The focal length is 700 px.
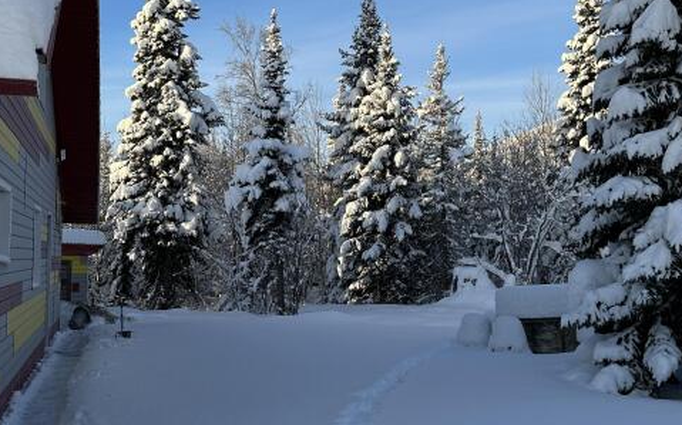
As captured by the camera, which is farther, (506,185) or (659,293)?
(506,185)

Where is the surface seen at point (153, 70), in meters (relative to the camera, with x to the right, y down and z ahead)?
(-7.56, -5.73, 28.75)

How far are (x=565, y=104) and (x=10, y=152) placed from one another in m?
25.1

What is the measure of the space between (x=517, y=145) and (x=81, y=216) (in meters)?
25.1

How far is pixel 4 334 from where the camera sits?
9.02m

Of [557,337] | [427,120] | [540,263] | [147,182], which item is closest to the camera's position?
[557,337]

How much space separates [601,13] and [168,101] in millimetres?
20971

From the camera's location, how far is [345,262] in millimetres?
32252

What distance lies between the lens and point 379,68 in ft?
107

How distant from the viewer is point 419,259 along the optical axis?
113 feet

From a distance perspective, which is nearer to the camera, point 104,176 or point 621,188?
point 621,188

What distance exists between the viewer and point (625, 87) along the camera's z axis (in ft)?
31.8

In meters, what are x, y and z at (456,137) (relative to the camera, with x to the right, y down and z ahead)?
(7.47, -4.88, 45.05)

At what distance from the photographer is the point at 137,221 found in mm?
27726

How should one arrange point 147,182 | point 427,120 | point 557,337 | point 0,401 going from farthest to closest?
point 427,120, point 147,182, point 557,337, point 0,401

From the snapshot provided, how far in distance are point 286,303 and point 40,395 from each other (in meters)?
22.3

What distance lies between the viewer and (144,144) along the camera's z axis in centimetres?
2807

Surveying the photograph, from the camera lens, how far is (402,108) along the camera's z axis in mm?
32717

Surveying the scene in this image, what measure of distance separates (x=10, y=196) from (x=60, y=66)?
5.89 metres

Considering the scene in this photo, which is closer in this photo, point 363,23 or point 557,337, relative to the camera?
point 557,337

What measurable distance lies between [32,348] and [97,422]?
435 cm

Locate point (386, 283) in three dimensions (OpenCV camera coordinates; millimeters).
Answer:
(2057, 3202, 31279)

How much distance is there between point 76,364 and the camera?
12.2 meters
